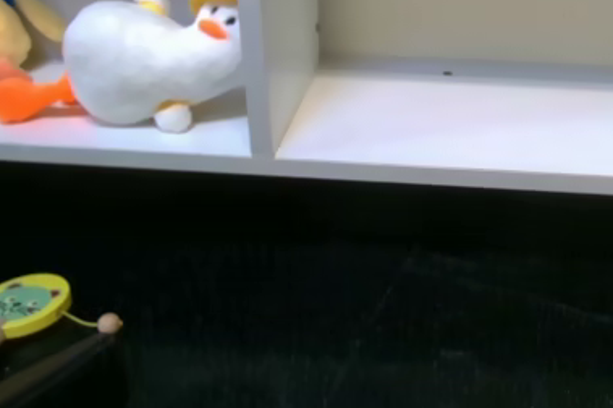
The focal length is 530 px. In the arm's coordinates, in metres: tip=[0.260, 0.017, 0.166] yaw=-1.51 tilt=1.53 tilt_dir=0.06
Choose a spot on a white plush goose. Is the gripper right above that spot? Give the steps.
White plush goose: at (147, 57)
Going straight down, the gripper lands: below the image
Error right in the image ≈ -0.141 m
Error up in the image ≈ 0.234 m
Image right, in the arm's axes = (cos(yaw), sin(yaw)) = (cos(-1.51), sin(-1.51)) = (0.061, -0.998)
Image up, in the arm's axes = (-sin(yaw), cos(yaw)) = (0.998, 0.061)
Move = error right * image right + error up * image up = -0.141 * (0.061, -0.998) + 0.234 * (0.998, 0.061) = (0.225, 0.155) m
Target = tip + move = (0.260, 0.017) + (0.225, 0.155) = (0.485, 0.172) m
Distance to move = sqrt(0.225^2 + 0.155^2) = 0.273 m
Lined up (within 0.02 m)? 0.273 >= 0.02, so no
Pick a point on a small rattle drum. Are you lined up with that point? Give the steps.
Small rattle drum: at (2, 316)
Going straight down, the gripper lands: below the image
Error right in the image ≈ -0.215 m
Error up in the image ≈ 0.143 m
Image right, in the arm's axes = (cos(yaw), sin(yaw)) = (cos(-1.51), sin(-1.51)) = (0.061, -0.998)
Image up, in the arm's axes = (-sin(yaw), cos(yaw)) = (0.998, 0.061)
Move = error right * image right + error up * image up = -0.215 * (0.061, -0.998) + 0.143 * (0.998, 0.061) = (0.130, 0.223) m
Target = tip + move = (0.260, 0.017) + (0.130, 0.223) = (0.390, 0.240) m
Distance to move = sqrt(0.130^2 + 0.223^2) = 0.258 m
Lined up (within 0.02 m)? 0.258 >= 0.02, so no
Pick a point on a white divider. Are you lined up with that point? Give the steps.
White divider: at (270, 18)
Going straight down, the gripper lands: below the image
Error right in the image ≈ -0.064 m
Error up in the image ≈ 0.226 m
Image right, in the arm's axes = (cos(yaw), sin(yaw)) = (cos(-1.51), sin(-1.51)) = (0.061, -0.998)
Image up, in the arm's axes = (-sin(yaw), cos(yaw)) = (0.998, 0.061)
Move = error right * image right + error up * image up = -0.064 * (0.061, -0.998) + 0.226 * (0.998, 0.061) = (0.222, 0.078) m
Target = tip + move = (0.260, 0.017) + (0.222, 0.078) = (0.482, 0.095) m
Distance to move = sqrt(0.222^2 + 0.078^2) = 0.235 m
Lined up (within 0.02 m)? 0.235 >= 0.02, so no
